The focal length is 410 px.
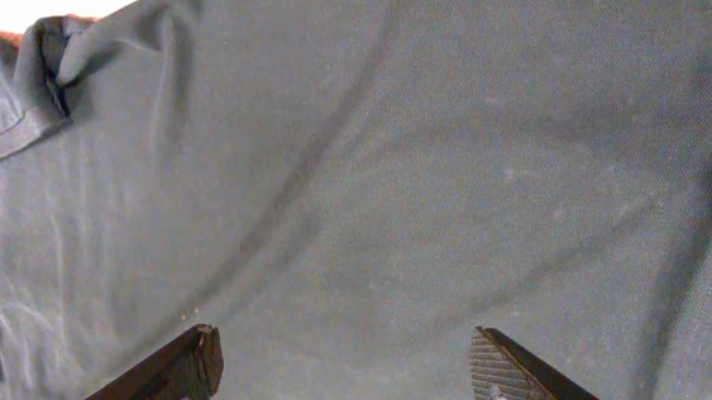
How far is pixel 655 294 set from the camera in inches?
6.96

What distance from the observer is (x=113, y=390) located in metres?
0.06

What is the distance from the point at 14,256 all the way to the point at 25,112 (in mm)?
139

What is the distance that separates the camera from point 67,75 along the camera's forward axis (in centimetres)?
25.8

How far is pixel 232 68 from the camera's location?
216 millimetres

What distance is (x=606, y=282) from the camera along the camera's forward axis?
7.17 inches

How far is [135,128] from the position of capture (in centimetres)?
25.1

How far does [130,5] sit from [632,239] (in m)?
0.28

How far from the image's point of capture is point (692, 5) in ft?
0.48

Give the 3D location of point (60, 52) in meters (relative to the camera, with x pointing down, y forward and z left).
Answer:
(-0.095, 0.254, 0.190)

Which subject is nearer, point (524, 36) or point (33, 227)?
point (524, 36)

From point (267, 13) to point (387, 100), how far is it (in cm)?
7.5

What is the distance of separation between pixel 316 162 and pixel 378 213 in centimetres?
4.2

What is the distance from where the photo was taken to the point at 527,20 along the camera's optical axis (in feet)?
0.54

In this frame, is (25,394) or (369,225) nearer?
(369,225)

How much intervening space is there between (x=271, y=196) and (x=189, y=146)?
0.06 m

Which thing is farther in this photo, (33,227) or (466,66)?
(33,227)

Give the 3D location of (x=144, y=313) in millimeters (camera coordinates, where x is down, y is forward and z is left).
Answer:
(83, 297, 155)

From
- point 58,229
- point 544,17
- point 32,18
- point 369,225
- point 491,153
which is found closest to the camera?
point 544,17

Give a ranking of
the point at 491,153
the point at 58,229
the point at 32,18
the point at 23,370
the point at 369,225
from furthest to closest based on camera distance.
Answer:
the point at 23,370 → the point at 58,229 → the point at 32,18 → the point at 369,225 → the point at 491,153

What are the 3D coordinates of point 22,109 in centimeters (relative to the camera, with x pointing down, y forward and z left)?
(-6.3, 27.8, 23.4)

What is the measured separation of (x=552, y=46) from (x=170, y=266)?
255mm

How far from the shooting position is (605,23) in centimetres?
15.6
